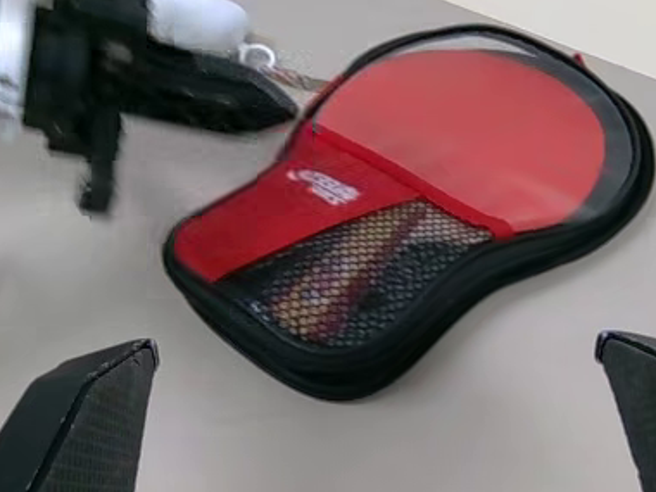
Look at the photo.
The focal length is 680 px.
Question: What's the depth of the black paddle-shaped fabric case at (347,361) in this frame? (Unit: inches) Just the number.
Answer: 10.3

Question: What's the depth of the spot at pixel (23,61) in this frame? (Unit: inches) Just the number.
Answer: 9.6

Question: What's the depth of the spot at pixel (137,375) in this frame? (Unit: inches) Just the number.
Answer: 3.8

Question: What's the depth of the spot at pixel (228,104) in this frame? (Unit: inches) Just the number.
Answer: 11.0

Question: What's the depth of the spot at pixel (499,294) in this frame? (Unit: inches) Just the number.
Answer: 12.5

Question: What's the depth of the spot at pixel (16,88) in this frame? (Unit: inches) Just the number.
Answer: 9.7

